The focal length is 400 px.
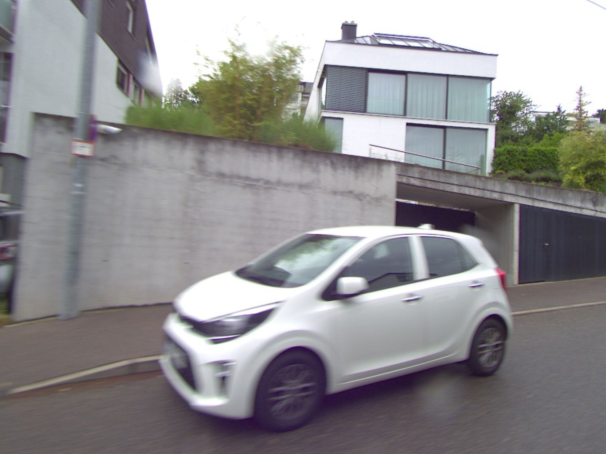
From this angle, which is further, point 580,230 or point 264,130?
point 580,230

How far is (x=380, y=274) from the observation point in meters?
4.01

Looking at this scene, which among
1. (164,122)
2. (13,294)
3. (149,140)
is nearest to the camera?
(13,294)

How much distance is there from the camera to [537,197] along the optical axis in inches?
492

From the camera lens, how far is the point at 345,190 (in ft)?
28.5

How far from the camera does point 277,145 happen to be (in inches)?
304

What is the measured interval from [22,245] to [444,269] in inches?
216

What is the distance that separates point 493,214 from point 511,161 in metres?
12.0

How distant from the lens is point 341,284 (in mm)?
3219

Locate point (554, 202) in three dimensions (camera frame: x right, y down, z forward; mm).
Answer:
(7825, -735, 12894)

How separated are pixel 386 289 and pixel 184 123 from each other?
18.8 feet

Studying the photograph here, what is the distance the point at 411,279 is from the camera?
379 cm

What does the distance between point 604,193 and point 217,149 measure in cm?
1670

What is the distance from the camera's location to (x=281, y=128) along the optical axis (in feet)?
29.2

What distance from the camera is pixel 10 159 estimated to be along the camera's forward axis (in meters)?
9.73

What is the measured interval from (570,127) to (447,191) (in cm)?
1146

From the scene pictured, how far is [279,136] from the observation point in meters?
8.64

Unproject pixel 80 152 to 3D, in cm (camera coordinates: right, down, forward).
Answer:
(-310, -100, 549)

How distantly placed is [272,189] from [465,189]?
228 inches

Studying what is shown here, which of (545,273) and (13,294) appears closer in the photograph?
(13,294)

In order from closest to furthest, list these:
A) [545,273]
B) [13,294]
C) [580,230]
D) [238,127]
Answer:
[13,294]
[238,127]
[545,273]
[580,230]

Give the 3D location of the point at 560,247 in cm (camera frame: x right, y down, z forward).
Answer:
(811, 60, 1309)

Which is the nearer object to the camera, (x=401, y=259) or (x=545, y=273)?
(x=401, y=259)
